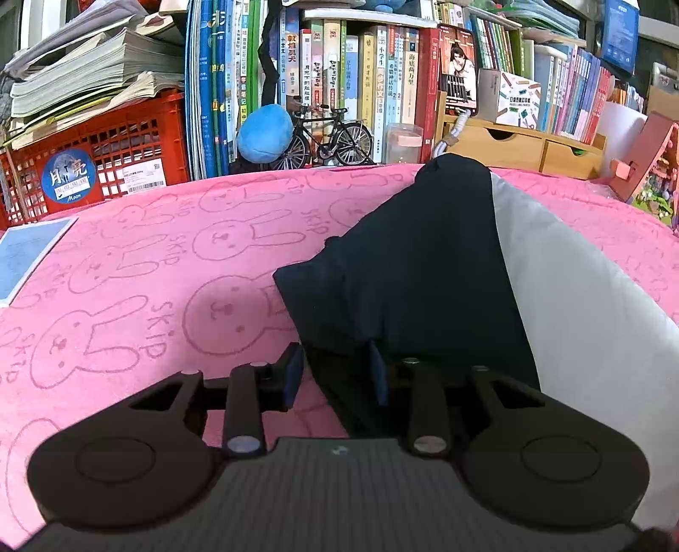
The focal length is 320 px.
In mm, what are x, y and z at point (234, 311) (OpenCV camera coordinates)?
(-66, 22, 193)

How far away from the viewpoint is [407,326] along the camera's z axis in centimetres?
13.9

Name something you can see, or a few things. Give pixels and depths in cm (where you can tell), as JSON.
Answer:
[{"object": "model bicycle", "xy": [331, 135], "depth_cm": 42.2}, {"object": "pink bunny-print cloth", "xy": [148, 277], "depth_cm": 21.8}, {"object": "navy garment", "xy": [425, 263]}, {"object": "red crate", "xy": [98, 161], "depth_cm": 29.9}, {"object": "blue card", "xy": [25, 254]}, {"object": "blue plush ball", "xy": [265, 133], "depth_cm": 34.2}]

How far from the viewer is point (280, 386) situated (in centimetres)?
9.3

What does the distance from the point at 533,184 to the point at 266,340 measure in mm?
481

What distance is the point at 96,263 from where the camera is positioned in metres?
0.230

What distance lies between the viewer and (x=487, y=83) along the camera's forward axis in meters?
0.413

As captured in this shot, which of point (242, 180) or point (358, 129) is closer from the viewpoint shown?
point (242, 180)

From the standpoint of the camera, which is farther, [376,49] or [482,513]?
[376,49]

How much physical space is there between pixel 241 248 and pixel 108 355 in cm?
13.6

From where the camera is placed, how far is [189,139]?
33.2cm

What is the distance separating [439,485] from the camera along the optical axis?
4.6 centimetres

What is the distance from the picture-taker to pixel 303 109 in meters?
0.389

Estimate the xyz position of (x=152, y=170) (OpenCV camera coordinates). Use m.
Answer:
(-0.231, -0.133, 0.330)

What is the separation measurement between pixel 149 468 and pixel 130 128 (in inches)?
15.36

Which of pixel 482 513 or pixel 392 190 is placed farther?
pixel 392 190

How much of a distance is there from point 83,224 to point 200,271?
0.734 feet

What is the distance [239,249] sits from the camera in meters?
0.251
